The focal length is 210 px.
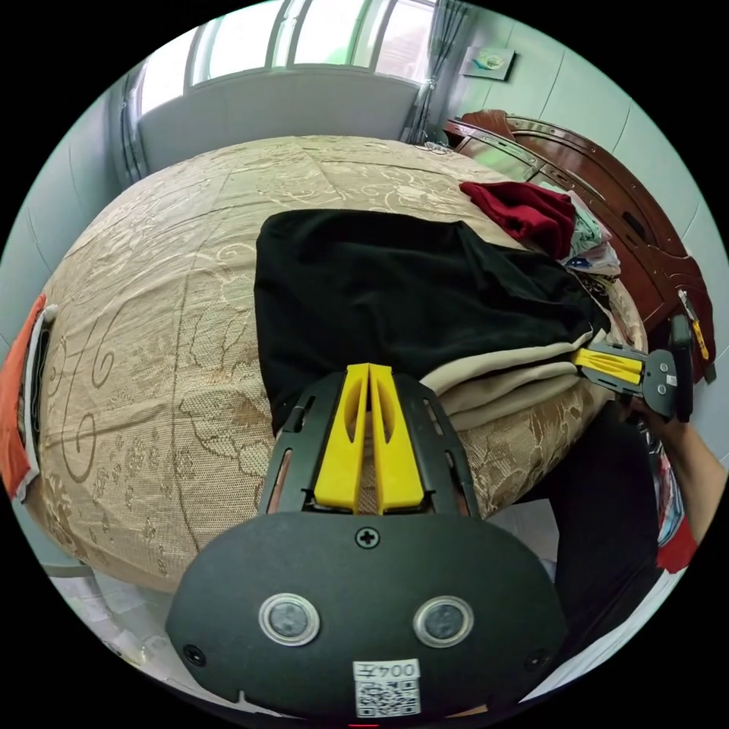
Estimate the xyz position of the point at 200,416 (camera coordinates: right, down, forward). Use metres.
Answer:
(-0.141, 0.038, 0.148)

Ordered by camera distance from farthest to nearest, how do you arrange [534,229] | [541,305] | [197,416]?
[534,229] > [541,305] > [197,416]

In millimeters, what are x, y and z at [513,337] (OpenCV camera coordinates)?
(157, -37, 196)

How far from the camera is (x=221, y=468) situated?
13.5cm

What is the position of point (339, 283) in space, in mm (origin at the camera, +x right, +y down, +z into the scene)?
(-29, -93, 214)

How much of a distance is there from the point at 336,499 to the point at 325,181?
608 millimetres

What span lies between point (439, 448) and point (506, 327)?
21.6cm

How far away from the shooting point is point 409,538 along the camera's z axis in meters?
0.045

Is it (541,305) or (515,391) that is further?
(541,305)

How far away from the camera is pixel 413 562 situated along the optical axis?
1.56 inches

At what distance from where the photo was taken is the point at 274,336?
0.182m

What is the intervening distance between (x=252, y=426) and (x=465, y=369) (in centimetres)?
17.7

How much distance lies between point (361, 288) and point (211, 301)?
0.576ft

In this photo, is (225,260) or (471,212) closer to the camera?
(225,260)

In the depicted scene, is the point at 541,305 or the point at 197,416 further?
the point at 541,305

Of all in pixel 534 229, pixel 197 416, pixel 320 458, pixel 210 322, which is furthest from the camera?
pixel 534 229

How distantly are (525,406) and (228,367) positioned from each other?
0.971ft

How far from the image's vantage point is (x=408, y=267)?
241 millimetres

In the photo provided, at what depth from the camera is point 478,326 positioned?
0.221m

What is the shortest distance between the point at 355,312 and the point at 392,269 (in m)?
0.080

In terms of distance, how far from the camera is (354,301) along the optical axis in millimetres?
208

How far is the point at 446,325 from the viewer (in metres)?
0.216

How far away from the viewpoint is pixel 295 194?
347 mm
